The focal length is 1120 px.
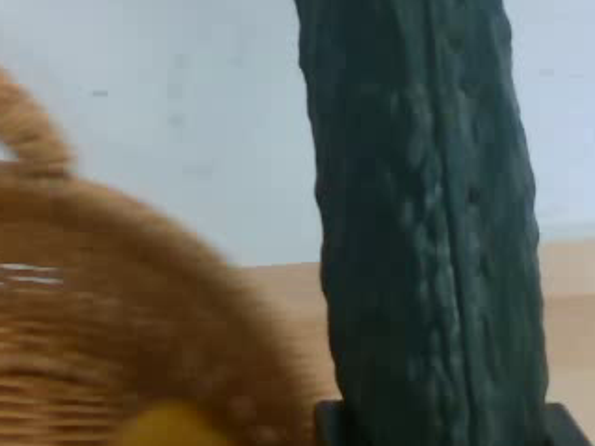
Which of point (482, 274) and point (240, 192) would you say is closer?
point (482, 274)

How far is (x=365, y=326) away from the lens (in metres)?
0.148

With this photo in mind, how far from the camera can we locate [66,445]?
361mm

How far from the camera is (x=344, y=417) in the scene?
0.509ft

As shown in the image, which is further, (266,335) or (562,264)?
(562,264)

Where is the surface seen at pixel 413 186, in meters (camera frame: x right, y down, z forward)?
(0.015, -0.005, 0.144)

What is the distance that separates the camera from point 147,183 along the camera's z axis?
16.12 inches

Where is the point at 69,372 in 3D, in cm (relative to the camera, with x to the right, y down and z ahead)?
(-7.6, 5.0, 36.9)

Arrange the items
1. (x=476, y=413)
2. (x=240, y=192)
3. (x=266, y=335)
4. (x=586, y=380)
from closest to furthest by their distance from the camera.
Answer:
(x=476, y=413) < (x=266, y=335) < (x=586, y=380) < (x=240, y=192)

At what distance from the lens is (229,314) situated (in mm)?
325

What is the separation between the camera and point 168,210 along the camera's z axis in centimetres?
40.4

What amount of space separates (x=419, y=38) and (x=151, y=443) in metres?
0.187

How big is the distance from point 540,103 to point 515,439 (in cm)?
26.7

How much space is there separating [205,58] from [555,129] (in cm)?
13.2

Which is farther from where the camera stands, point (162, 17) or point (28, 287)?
point (162, 17)

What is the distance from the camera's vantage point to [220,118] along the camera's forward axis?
0.417m

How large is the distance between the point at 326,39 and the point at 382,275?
3.3 centimetres

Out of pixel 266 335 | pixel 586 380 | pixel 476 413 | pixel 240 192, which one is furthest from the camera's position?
pixel 240 192

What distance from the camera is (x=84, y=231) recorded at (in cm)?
33.7

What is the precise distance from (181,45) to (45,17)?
0.058 m

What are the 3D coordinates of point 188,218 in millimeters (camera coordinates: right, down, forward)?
(-39, -2, 402)

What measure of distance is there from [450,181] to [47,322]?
24.9cm

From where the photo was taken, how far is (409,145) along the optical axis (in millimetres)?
144
